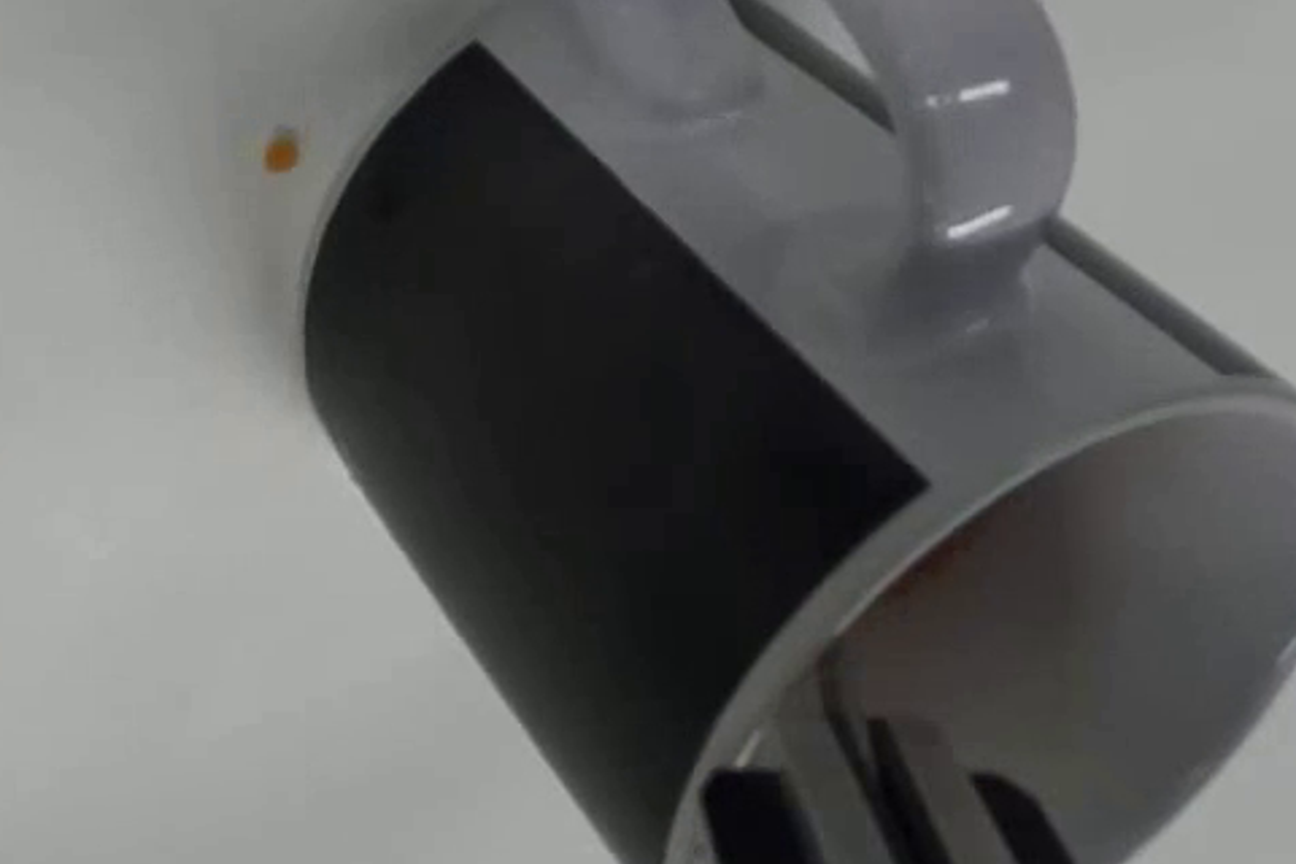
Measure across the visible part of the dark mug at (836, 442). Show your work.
Actual span ≈ 12.9 cm
Opposite edges: (530, 1), (1124, 856)
Span in pixels = √((1124 − 530)² + (856 − 1)²) = 1041 px
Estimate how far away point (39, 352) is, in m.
0.23
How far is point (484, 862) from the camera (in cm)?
34.6
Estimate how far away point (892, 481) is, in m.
0.17
